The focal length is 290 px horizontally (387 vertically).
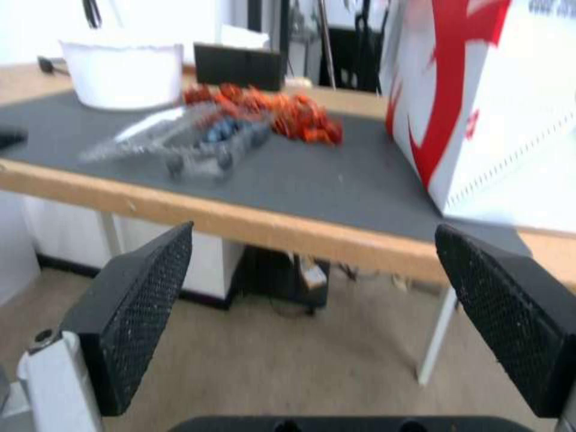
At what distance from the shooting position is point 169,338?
3.861ft

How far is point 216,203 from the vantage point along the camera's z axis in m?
0.316

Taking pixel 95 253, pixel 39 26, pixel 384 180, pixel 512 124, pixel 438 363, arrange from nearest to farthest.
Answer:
pixel 512 124
pixel 384 180
pixel 39 26
pixel 438 363
pixel 95 253

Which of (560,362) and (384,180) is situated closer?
(560,362)

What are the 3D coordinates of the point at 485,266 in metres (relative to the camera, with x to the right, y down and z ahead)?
(0.062, 0.011, 0.092)

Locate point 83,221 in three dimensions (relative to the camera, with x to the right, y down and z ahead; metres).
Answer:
(-0.924, 0.006, 1.293)

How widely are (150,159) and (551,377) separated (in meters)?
0.409

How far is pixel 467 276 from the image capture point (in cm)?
10.1

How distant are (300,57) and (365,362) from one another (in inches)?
54.13

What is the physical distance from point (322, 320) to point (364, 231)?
1.050 m

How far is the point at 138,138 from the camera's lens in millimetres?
389

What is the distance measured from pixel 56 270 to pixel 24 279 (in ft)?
0.375

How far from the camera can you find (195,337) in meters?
1.185

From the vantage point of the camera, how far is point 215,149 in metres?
0.359

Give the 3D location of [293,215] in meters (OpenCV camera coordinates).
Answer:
(0.005, -0.003, 0.309)

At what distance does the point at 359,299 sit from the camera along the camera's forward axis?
139.7cm

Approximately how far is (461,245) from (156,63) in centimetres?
56.8

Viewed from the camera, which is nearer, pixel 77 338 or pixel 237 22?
pixel 77 338

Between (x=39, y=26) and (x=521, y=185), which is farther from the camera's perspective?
(x=39, y=26)

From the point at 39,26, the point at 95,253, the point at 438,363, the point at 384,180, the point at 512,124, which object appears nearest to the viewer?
the point at 512,124

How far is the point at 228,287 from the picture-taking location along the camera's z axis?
1307mm

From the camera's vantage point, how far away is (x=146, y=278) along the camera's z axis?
8.5cm

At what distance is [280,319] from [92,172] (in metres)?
1.021
